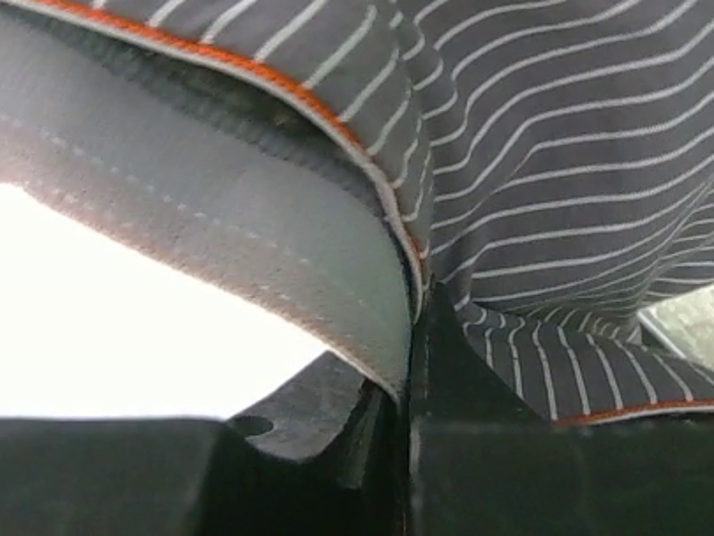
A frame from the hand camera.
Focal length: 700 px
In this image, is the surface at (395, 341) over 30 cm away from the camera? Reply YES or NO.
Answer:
NO
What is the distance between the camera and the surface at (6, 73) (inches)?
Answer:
approx. 3.7 in
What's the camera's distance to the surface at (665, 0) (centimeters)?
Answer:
approx. 12.4 cm
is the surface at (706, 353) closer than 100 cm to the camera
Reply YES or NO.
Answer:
YES
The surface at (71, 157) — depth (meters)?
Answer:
approx. 0.095 m
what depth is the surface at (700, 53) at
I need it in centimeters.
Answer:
approx. 13.0 cm
